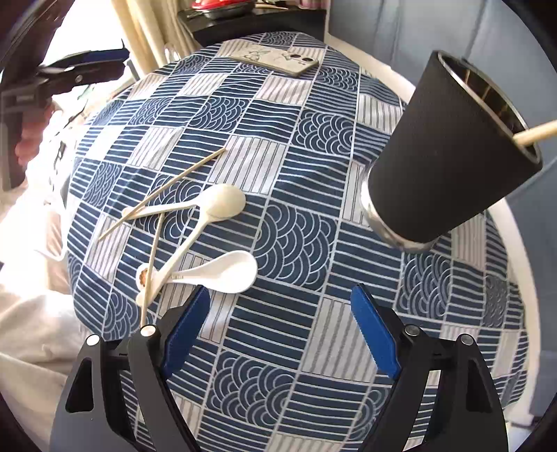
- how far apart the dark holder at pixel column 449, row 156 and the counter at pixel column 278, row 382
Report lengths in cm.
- 21.5 cm
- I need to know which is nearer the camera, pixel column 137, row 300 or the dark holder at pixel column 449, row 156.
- the dark holder at pixel column 449, row 156
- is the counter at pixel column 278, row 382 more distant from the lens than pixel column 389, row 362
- yep
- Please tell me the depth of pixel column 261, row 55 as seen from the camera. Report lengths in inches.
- 11.8 in
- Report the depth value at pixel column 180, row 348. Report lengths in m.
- 0.074 m
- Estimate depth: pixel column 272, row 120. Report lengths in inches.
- 9.7 in
